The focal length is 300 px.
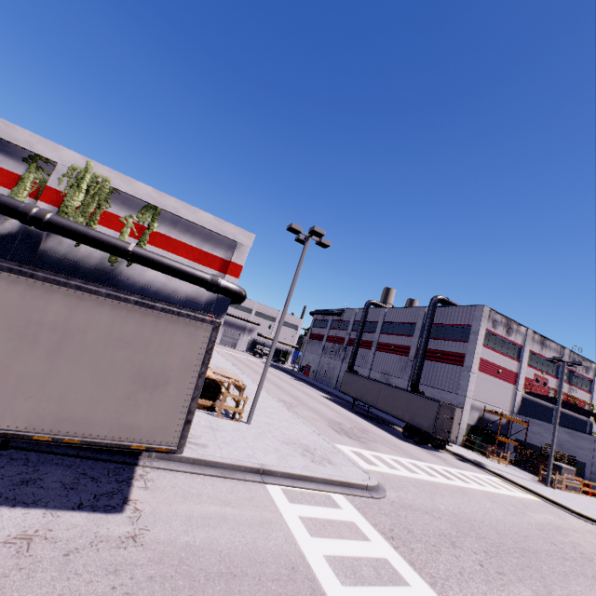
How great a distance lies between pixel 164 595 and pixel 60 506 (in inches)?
108

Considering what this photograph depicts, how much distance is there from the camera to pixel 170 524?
19.9 ft

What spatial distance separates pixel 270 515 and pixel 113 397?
497 cm

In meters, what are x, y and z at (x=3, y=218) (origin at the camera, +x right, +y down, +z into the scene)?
(-16.04, -4.33, 16.22)

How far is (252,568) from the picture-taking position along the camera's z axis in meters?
5.59

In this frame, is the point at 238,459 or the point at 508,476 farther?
the point at 508,476

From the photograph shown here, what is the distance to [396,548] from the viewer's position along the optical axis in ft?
25.7

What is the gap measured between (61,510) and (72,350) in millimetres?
3008

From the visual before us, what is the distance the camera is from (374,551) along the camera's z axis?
740 cm

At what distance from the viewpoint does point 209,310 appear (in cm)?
2027

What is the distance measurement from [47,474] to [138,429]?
272 centimetres

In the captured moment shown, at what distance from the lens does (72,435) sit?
17.3ft

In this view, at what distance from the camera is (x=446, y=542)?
911 centimetres

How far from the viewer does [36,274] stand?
518cm

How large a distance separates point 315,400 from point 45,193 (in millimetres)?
27419

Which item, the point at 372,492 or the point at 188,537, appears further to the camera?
the point at 372,492

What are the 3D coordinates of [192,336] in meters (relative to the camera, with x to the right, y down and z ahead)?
(-2.18, 0.80, 6.15)

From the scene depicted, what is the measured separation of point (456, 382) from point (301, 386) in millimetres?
19744

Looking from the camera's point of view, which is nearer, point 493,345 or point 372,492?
point 372,492

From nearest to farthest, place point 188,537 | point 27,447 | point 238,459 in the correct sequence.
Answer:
point 188,537
point 27,447
point 238,459

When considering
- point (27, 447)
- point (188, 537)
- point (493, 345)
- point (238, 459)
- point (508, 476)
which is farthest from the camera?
point (493, 345)

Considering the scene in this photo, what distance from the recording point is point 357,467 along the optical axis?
12.6 meters

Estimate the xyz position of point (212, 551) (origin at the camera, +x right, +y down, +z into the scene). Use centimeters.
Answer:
(-163, 484, 568)
